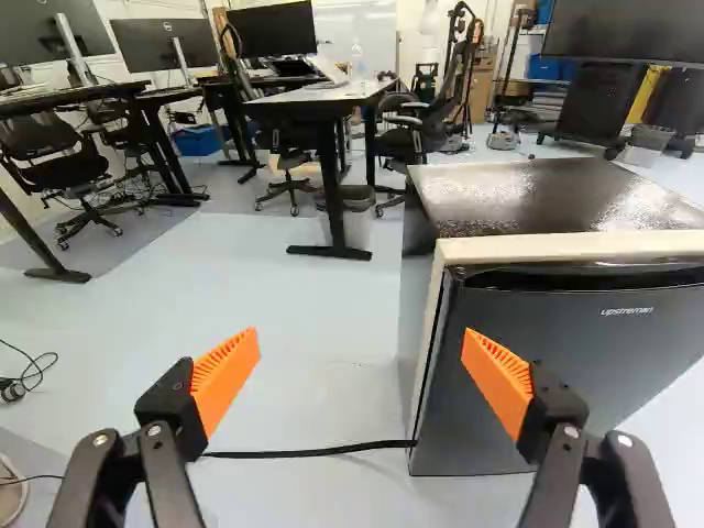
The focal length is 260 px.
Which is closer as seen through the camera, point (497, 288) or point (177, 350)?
point (497, 288)

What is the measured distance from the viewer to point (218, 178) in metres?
2.838

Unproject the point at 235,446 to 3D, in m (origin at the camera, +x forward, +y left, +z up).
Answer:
(0.798, 0.387, -0.518)

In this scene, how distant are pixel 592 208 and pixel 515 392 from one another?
44.6 cm

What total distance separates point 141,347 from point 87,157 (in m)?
1.277

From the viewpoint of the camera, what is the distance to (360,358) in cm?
104.7

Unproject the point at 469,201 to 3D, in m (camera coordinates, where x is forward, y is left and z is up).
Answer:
(0.451, -0.183, 0.128)

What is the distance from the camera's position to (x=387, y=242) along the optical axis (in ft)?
5.655

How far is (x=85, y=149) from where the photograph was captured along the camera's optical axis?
1496mm

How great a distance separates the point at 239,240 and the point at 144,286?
0.592 meters

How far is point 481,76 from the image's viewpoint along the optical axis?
3.856 m

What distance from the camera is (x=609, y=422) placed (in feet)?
1.872

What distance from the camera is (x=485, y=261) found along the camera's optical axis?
0.329 m

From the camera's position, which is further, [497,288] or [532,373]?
[497,288]

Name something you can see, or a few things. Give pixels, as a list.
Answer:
- black cord (307, 453)
- fridge (422, 276)

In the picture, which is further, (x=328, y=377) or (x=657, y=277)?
(x=328, y=377)

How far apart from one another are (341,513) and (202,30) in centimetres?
250.3

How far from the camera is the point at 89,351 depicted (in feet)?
3.516
